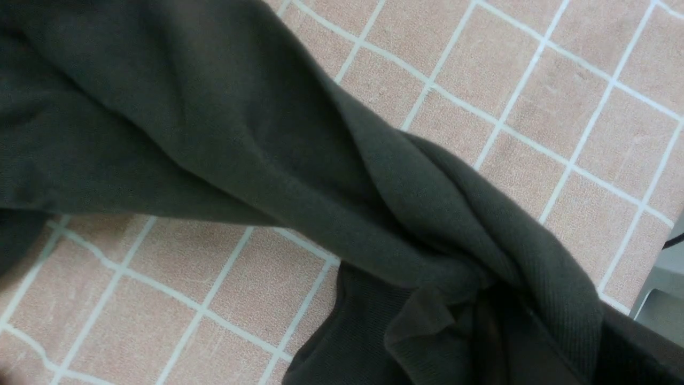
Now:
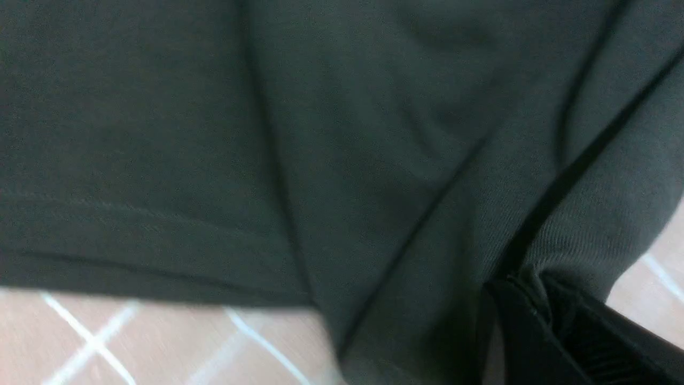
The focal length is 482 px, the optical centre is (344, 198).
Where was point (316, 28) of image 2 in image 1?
out of view
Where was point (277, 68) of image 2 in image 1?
out of view
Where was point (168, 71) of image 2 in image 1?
out of view
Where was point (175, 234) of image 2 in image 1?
out of view
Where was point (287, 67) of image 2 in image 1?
out of view
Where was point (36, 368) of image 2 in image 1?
out of view
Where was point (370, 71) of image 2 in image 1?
out of view
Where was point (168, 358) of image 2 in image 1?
out of view
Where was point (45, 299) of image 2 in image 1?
out of view
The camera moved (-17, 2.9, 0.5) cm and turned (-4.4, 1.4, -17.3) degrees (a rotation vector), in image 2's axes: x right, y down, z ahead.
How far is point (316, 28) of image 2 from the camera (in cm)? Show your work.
Match in image 1: out of view, so can't triangulate
Estimated depth ≈ 19.2 cm
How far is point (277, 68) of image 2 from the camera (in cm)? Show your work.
Match in image 1: out of view, so can't triangulate
Estimated depth ≈ 19.2 cm
